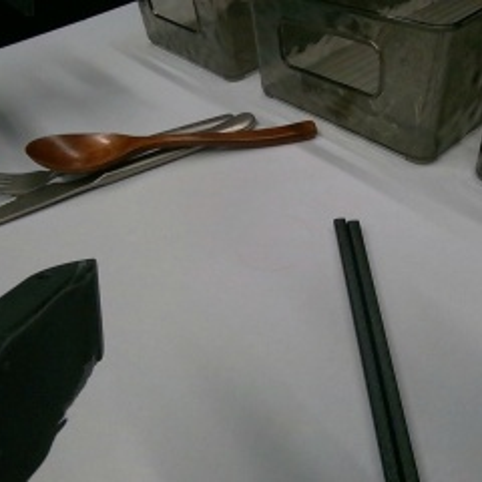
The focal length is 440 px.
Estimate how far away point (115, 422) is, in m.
0.167
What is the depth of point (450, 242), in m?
0.205
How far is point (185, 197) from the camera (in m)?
0.258
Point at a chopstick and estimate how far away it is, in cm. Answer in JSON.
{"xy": [382, 382], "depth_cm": 16.1}
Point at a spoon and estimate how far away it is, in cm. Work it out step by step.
Position in the image: (69, 153)
Edges: (29, 155), (295, 141)
Span in the image = sqrt((295 - 29)**2 + (155 - 141)**2) = 266 px
True span ~ 16.7 cm
Distance = focal length * true span / span in the image = 440 * 16.7 / 266 = 27.6 cm
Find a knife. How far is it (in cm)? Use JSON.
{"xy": [57, 191], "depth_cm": 27.5}
